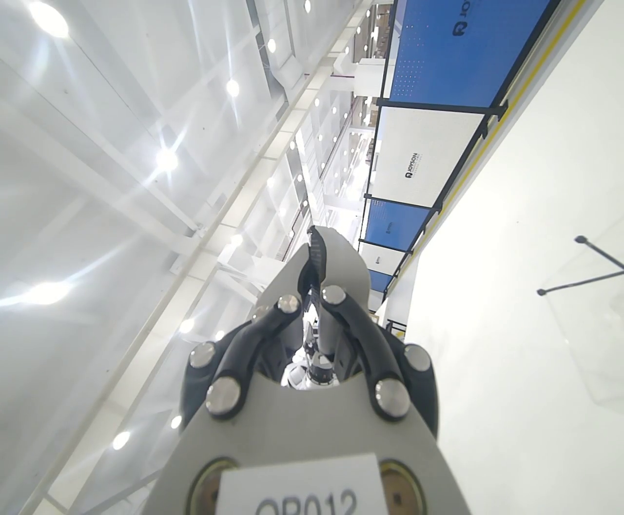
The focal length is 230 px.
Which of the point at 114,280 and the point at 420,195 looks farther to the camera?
the point at 114,280

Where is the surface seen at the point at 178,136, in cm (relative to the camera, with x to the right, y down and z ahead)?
(-381.5, -313.5, 602.7)

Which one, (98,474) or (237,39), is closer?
(98,474)

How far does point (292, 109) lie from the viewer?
9162 millimetres

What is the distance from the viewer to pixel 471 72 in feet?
6.01

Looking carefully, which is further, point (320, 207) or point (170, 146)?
point (320, 207)

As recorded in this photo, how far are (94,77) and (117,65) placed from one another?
22.57 inches

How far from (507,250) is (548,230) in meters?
0.07

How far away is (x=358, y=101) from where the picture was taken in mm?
10410

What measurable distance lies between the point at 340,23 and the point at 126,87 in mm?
10328

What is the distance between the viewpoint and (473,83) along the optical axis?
1882 millimetres

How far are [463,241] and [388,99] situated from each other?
231.1 centimetres

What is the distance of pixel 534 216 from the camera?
28.2 cm

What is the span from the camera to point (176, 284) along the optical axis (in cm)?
630.6

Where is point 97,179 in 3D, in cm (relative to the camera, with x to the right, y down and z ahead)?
(-474.7, -150.3, 467.4)

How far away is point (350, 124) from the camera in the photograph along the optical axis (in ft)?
33.55

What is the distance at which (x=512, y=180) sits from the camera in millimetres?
358

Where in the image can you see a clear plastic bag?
[594, 351]
